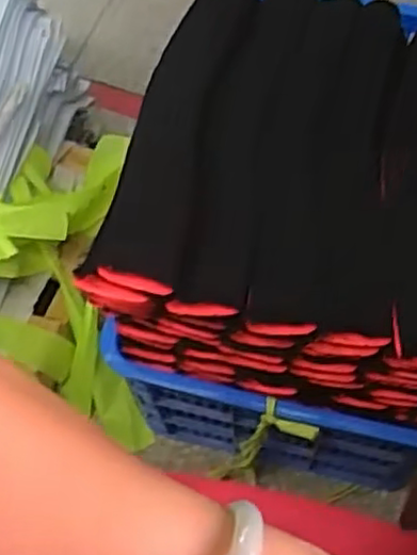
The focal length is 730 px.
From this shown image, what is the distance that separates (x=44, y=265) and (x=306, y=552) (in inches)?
31.31

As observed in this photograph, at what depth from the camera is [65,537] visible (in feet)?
0.93

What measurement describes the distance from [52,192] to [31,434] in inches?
31.00

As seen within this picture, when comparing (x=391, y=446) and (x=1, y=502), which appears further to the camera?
(x=391, y=446)

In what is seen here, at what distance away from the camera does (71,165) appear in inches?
45.27

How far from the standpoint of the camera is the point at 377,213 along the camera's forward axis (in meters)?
1.01

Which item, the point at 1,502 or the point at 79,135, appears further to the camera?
the point at 79,135

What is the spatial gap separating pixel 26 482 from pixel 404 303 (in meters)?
0.82

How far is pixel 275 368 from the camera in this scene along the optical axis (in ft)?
2.36

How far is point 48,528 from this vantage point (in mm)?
283

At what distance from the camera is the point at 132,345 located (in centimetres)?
80.4

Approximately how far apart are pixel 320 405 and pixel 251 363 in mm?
102

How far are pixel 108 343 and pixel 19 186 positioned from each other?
34.1cm

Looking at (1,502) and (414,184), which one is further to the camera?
(414,184)

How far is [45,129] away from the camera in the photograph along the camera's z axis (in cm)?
108.2

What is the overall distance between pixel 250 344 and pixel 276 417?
4.34 inches

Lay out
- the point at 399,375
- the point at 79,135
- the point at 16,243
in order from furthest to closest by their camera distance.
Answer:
the point at 79,135 → the point at 16,243 → the point at 399,375

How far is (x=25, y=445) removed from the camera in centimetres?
28.3

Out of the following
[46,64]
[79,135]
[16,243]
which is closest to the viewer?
[16,243]

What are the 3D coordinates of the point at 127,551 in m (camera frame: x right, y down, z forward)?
(-0.032, 0.108, 0.287)

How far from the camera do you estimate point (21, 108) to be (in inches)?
39.23

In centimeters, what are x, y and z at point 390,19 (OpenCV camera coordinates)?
(21.2, -29.9, 84.0)

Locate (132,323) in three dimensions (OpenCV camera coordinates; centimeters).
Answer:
(-7.6, 4.7, 74.9)
